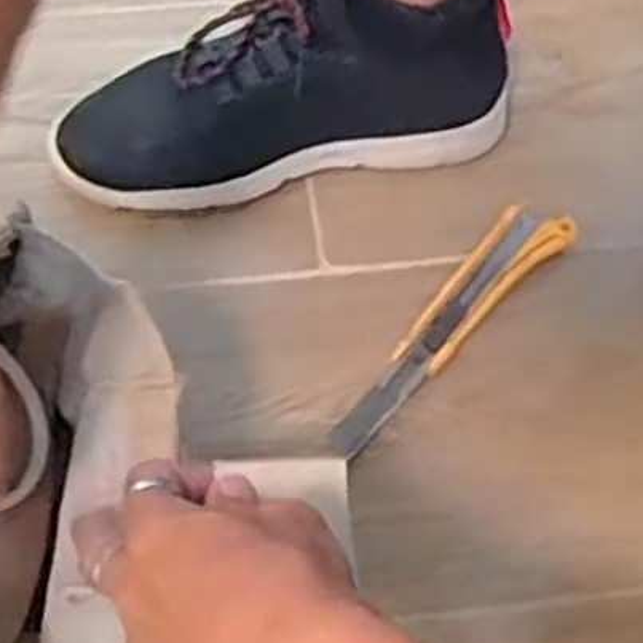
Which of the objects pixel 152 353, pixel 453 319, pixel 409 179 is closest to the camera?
pixel 152 353

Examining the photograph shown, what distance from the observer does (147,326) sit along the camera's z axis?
1.551ft

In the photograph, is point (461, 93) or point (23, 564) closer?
point (23, 564)

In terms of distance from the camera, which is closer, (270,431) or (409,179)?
(270,431)

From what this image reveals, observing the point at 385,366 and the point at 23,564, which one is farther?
the point at 385,366

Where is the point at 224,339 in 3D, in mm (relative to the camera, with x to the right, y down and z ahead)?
(-54, 10, 602)

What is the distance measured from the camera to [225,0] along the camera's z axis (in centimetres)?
72.0

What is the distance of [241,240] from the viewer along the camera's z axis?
0.64 m

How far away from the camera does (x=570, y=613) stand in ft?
1.77

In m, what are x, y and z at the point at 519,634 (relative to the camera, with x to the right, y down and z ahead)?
(0.100, 0.157, 0.533)

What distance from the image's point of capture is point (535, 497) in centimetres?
57.6

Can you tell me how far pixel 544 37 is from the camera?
28.25 inches

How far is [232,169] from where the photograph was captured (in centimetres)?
62.9

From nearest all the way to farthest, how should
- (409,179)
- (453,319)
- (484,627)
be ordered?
(484,627)
(453,319)
(409,179)

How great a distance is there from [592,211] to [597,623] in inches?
9.62

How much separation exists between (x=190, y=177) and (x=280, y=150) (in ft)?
0.17

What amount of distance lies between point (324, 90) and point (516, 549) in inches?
10.54

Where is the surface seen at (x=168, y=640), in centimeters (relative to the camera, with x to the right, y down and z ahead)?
(-4.6, 9.7, 32.1)

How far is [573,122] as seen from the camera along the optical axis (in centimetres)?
68.8

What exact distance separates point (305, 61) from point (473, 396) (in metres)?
0.20

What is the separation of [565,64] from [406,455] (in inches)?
11.51

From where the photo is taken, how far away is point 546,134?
0.68m

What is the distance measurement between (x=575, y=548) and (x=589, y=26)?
353 millimetres
